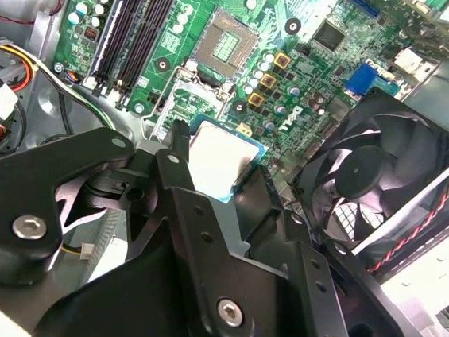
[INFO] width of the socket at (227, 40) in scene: 3.9 cm
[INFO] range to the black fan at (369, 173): 18.9 cm
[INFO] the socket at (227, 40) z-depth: 24.4 cm
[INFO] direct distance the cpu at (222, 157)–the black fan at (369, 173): 10.0 cm
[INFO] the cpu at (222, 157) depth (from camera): 15.0 cm
